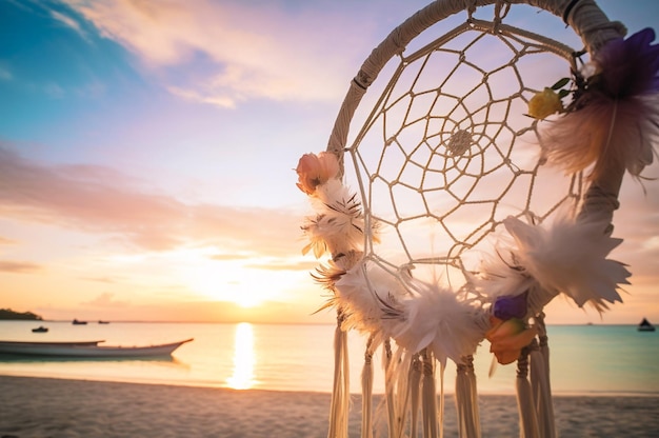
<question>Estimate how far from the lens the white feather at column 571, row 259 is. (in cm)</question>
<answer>Around 47.5 centimetres.</answer>
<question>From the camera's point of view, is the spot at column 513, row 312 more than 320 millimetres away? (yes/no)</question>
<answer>yes</answer>
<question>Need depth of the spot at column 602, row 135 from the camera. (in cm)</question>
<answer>Looks like 48.0 centimetres.</answer>
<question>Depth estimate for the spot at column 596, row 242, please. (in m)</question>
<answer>Roughly 0.474 metres.</answer>
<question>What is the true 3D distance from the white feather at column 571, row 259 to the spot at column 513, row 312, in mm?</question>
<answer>They're about 80 millimetres apart.</answer>
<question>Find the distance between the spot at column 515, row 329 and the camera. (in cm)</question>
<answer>50.9 centimetres, roughly.</answer>
